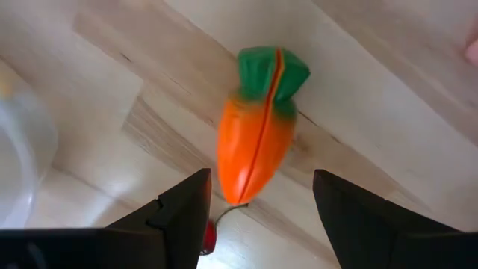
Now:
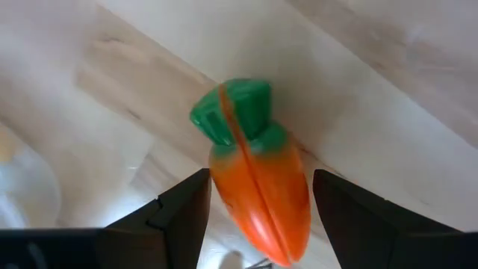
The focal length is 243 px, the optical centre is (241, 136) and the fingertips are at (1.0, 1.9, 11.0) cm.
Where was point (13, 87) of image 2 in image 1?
[13, 26]
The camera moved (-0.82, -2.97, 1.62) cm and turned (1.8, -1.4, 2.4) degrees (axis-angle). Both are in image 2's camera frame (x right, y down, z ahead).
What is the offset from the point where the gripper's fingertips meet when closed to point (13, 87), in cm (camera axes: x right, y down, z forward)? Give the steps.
Same point in image 1: (13, 26)
Lens distortion: small
Without the rotation = (13, 26) rotated by (-1.8, 1.4, -2.4) degrees = (23, 47)
Parallax in y = 47 - 87 = -40 px
Pixels from centre = 47 - 136 = -89 px
Depth = (focal length * move down - pixels from centre * move ahead) / parallax = (243 * (-2.97) - (-89) * 1.62) / (-40) = (-721.71 - (-144.18)) / (-40) = -577.53 / (-40) = 14.4 cm
Right of the camera: about -13.7 cm
Down from the camera: about -3.0 cm
From the fingertips = (right, down, depth) - fingertips = (-13.7, -3.0, 14.4) - (1.0, 1.9, 11.0) = (-14.7, -4.9, 3.4) cm
Between the fingers? no
